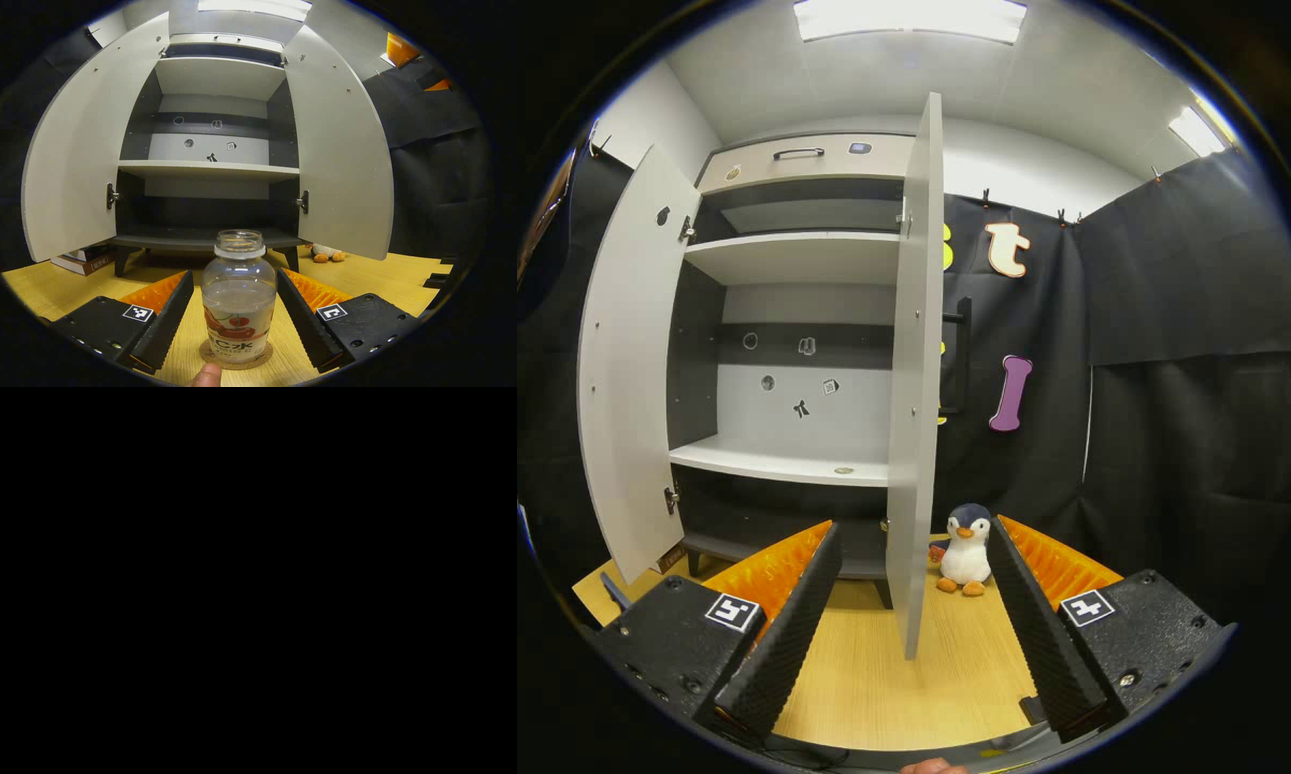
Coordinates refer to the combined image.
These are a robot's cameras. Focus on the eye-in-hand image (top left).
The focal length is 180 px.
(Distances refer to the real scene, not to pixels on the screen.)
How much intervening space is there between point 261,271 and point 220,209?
53.3 cm

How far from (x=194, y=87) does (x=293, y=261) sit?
0.80 metres

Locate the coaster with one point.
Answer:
(238, 365)

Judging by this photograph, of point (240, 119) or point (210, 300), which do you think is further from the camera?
point (240, 119)

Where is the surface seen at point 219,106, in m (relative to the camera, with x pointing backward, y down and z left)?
(-0.640, -0.416, 0.154)

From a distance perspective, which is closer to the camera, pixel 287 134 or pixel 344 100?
pixel 344 100

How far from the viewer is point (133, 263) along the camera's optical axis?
40.7cm

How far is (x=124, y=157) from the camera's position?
336 millimetres

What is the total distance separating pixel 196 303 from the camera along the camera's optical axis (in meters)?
0.29

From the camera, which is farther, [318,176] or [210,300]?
[318,176]

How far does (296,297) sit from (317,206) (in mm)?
297

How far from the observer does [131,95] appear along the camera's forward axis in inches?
10.39

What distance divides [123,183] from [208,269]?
38.5cm

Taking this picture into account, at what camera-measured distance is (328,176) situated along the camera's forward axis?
33.9cm

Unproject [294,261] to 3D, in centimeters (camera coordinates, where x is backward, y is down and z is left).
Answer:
(-44.5, 21.5, -10.4)

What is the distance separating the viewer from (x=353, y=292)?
31.1cm

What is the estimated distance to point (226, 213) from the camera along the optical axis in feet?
2.08

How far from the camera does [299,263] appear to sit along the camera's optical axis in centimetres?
54.7
